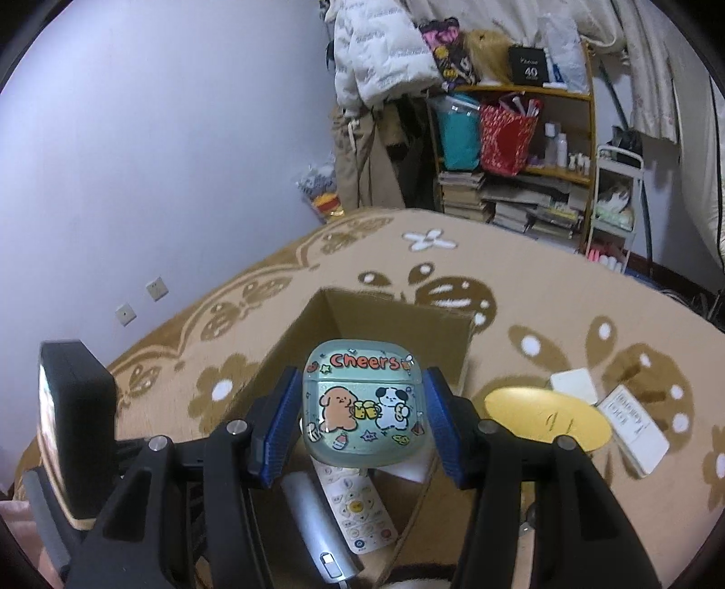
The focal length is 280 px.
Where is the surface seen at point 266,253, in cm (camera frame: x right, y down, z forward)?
(-47.6, -23.9, 134.3)

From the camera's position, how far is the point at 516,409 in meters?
0.214

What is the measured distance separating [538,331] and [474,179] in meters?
0.928

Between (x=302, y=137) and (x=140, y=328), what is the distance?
1.223 meters

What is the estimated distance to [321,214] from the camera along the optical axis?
4.398ft

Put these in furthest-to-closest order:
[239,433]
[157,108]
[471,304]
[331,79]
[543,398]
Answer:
[331,79] → [157,108] → [471,304] → [543,398] → [239,433]

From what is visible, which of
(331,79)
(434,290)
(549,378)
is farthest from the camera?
(331,79)

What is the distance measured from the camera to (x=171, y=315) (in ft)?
3.634

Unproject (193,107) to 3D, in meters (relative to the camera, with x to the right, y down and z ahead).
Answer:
(-0.727, -0.844, 0.829)

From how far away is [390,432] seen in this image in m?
0.106

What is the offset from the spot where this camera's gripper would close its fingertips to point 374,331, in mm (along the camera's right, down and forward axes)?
(12, -7, 145)

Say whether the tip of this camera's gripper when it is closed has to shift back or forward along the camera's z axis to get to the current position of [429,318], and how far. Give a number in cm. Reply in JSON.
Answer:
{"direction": "forward", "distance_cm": 9.7}

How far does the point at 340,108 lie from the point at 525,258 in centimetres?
105.7

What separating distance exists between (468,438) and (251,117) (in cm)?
141.3

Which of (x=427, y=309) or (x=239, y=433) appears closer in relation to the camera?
(x=239, y=433)

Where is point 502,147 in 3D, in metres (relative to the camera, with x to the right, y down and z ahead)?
(0.503, -0.545, 0.792)

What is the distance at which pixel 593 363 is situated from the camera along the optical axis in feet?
0.783

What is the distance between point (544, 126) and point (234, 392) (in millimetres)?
1228

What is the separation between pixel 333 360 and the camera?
0.407 feet

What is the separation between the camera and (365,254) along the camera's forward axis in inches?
19.87

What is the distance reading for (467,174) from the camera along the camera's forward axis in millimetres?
1021

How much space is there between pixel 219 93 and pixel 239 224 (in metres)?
0.660

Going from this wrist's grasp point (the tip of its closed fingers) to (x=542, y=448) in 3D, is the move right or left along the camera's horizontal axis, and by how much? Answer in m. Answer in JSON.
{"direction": "right", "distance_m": 0.056}

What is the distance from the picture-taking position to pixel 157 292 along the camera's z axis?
1.032m

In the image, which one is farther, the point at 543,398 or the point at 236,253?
the point at 236,253

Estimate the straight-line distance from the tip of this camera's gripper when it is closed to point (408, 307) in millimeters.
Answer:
113

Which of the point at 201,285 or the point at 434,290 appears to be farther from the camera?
the point at 201,285
